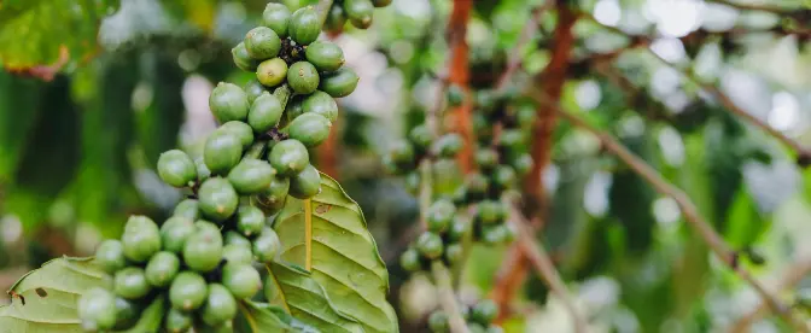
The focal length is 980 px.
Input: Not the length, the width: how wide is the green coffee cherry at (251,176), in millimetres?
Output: 11
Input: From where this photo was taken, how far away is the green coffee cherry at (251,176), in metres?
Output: 0.310
